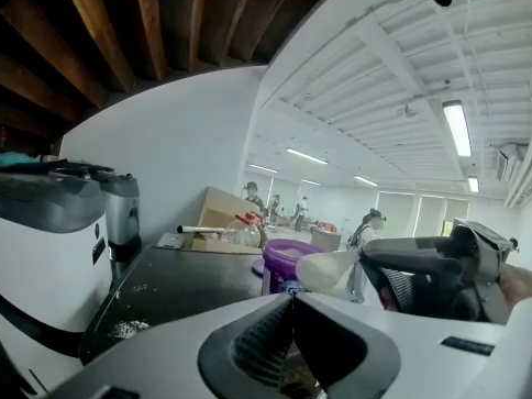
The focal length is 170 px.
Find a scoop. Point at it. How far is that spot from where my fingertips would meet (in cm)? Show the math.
Where the fingertips would meet: at (301, 289), depth ≈ 11.0 cm
Scoop: at (318, 272), depth ≈ 16.9 cm
Ahead = object depth − fingertip depth = 16.9 − 11.0 = 5.9 cm
Right of the fingertips ≈ 2.1 cm
Down from the fingertips ≈ 0.8 cm
Straight-line distance = √(ahead² + right² + down²) = √(5.9² + 2.1² + 0.8²) = 6.3 cm
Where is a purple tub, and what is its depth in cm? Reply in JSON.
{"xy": [276, 276], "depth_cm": 35.7}
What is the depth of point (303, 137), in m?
3.434
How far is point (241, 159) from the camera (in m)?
1.567
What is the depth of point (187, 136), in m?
1.241
